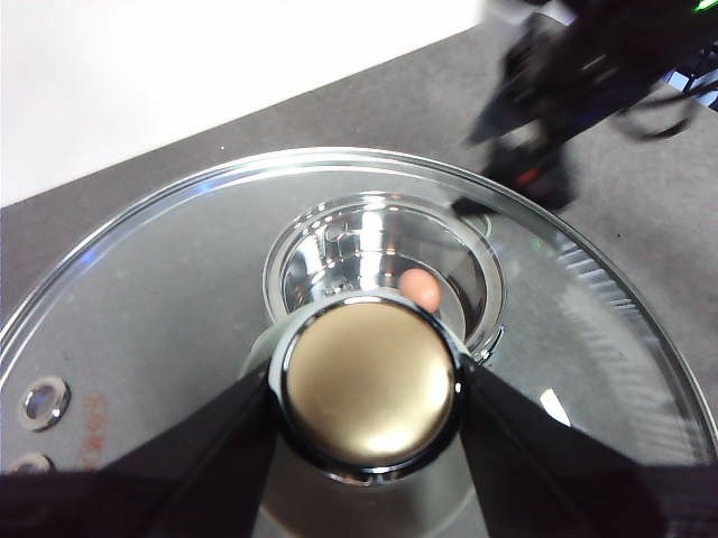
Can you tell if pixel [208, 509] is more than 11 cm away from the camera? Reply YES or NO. NO.
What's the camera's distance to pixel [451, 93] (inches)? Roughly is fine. Approximately 36 in.
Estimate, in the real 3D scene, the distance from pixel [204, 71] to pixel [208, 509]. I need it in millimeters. Approximately 780 mm.
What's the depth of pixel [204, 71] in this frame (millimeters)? Approximately 756 mm.
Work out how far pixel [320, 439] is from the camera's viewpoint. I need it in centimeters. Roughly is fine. Approximately 10 cm.
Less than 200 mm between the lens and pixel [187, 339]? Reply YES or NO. NO.
